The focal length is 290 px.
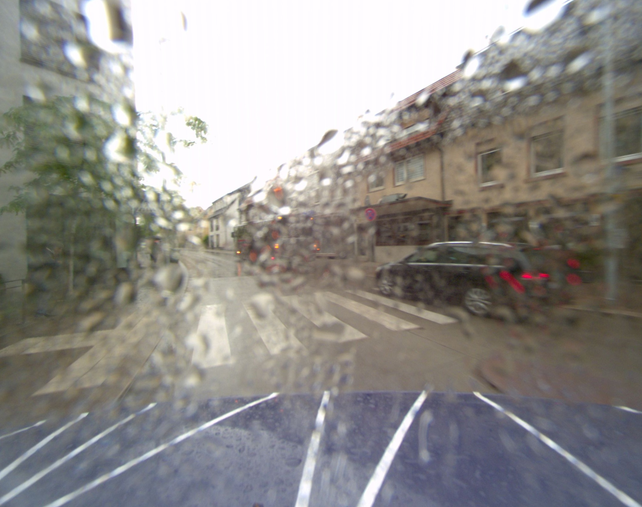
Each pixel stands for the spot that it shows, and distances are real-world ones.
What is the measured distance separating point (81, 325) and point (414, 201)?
1184cm

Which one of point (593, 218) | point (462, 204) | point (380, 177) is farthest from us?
point (380, 177)

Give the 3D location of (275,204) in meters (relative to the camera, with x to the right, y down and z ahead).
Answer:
(-4.60, -5.05, 29.72)

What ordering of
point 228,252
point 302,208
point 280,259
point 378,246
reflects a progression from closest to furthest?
point 280,259 → point 378,246 → point 302,208 → point 228,252

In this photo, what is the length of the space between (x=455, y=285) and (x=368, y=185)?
43.5 feet

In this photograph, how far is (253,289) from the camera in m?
10.6

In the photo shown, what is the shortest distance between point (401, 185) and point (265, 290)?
10159 mm

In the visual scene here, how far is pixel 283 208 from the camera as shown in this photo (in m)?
28.1

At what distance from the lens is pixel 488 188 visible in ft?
38.5

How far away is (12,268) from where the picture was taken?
30.9 feet

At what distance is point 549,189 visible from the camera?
32.9 feet

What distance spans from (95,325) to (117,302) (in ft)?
8.11

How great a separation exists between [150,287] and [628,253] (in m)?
16.2

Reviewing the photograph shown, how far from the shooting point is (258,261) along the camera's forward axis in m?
18.7

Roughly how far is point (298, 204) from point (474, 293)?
70.1 feet

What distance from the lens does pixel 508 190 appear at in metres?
11.1

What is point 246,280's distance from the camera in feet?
42.0

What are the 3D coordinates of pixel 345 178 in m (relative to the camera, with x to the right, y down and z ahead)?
(1.70, -5.24, 20.14)

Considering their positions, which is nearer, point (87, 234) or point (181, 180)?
point (181, 180)

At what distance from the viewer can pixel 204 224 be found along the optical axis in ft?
204

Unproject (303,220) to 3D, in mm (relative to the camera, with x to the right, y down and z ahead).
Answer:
(-1012, -1858, 16440)

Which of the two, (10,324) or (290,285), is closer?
(10,324)

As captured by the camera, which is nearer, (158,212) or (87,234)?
(158,212)
